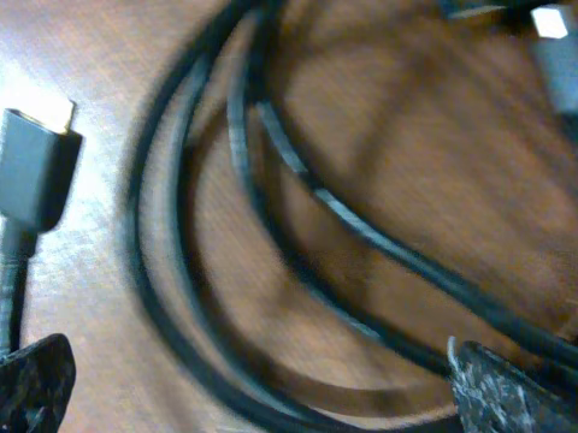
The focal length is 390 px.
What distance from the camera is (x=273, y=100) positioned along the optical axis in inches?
5.01

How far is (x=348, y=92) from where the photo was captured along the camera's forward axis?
0.409 feet

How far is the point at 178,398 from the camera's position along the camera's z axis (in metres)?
0.121

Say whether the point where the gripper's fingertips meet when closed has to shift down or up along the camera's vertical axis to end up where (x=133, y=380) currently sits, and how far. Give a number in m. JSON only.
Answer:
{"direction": "down", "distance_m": 0.019}

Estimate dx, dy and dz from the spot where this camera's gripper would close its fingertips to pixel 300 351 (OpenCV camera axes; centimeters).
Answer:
(0.9, 0.6, 2.3)

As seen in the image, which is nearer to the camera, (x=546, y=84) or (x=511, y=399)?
(x=511, y=399)

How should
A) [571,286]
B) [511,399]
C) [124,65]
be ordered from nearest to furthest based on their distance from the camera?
[511,399] < [571,286] < [124,65]

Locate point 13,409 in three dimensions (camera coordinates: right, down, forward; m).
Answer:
(-0.052, 0.037, 0.071)

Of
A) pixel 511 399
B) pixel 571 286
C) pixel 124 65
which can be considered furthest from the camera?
pixel 124 65

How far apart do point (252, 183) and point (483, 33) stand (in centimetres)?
8.4

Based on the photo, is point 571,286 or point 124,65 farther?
point 124,65

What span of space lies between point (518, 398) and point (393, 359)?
43 millimetres

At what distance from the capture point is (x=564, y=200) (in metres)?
0.113

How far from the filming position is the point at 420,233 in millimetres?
117

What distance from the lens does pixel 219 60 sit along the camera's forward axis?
5.15 inches

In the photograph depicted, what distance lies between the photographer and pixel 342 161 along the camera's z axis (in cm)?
12.2

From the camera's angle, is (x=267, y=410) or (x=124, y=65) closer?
(x=267, y=410)

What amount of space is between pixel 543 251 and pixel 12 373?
0.131 metres

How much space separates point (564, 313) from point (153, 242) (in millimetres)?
122

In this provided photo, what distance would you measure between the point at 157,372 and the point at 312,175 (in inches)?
3.14

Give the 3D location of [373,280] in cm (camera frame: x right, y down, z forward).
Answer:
(2.5, 1.9, 11.7)

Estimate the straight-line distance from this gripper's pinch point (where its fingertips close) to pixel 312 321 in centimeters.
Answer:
2.7

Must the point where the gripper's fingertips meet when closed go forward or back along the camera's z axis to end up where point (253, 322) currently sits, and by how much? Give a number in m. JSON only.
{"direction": "forward", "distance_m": 0.026}

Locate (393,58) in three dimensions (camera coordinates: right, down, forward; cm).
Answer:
(3.2, -5.0, 12.4)

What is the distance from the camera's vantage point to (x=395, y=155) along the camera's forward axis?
121 mm

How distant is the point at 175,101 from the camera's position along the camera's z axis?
0.432 ft
